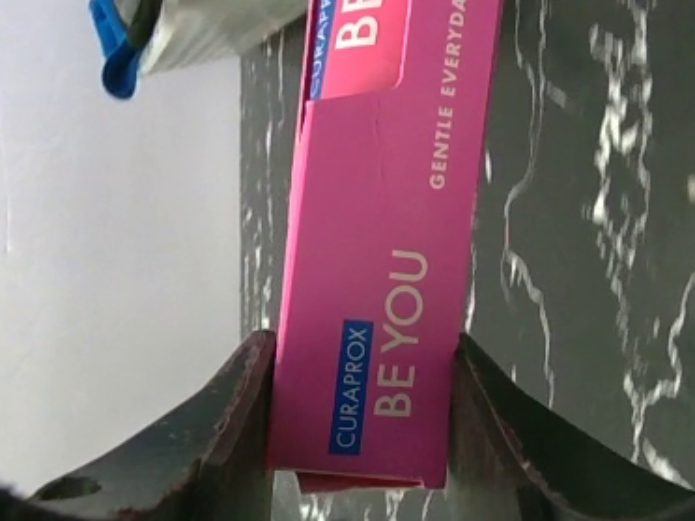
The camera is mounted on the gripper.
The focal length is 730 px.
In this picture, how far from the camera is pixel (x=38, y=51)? 684mm.
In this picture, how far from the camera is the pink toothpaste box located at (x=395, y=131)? 120mm.
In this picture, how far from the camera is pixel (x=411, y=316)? 120mm.
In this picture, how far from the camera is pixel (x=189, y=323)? 775mm.
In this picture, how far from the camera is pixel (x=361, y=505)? 426mm.
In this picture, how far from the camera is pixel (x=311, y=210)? 119mm.
